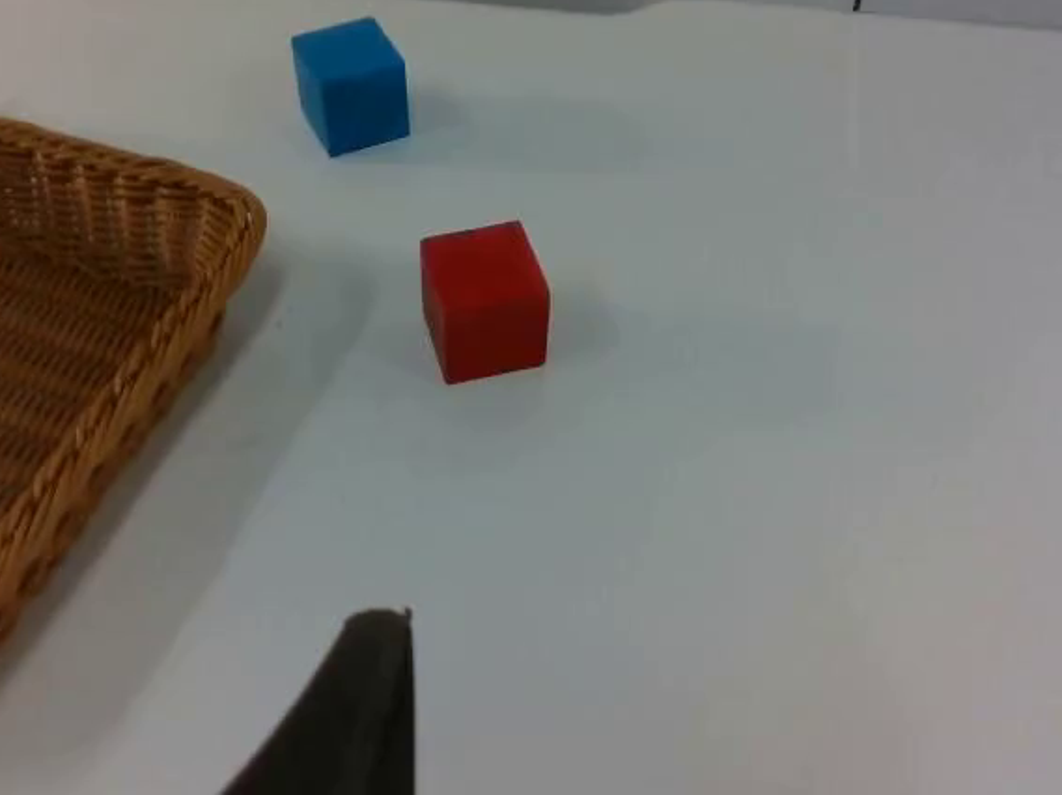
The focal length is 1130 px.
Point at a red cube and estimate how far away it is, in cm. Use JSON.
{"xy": [488, 301], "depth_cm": 49.1}
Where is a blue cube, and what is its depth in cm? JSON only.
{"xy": [349, 71], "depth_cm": 61.0}
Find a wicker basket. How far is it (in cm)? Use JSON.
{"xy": [51, 273], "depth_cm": 56.8}
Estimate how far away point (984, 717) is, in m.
0.411
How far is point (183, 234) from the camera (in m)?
0.540
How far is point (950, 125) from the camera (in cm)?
65.1
